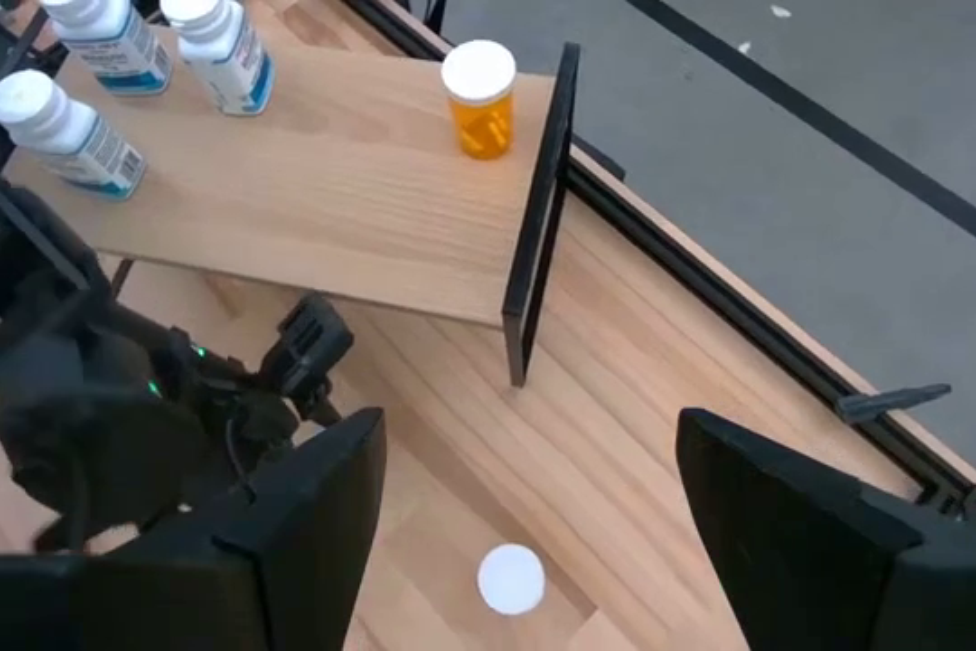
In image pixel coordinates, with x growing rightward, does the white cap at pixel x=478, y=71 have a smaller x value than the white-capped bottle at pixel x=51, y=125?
no

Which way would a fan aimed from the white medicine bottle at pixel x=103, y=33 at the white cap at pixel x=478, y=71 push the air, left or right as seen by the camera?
right

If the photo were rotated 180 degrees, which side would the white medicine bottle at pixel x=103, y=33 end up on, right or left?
right

